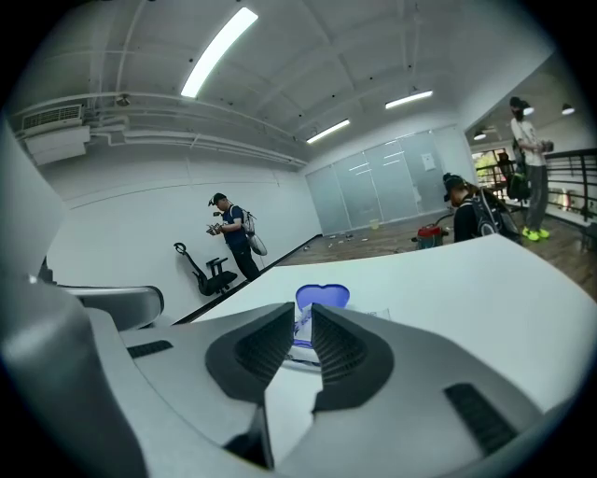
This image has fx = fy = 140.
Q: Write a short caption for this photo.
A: Gripper's view across a white-walled room
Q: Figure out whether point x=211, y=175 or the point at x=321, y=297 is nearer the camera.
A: The point at x=321, y=297
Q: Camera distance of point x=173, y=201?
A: 180 centimeters
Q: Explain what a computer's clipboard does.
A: It temporarily holds copied or cut content so that it can be pasted elsewhere.
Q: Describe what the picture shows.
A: A fisheye view past a grey and black gripper shows a blue item on a white table, with several people wearing caps and bags in a bright room behind it.
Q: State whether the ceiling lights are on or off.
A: On
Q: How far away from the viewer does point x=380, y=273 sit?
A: 33 centimeters
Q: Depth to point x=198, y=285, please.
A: 189 centimeters
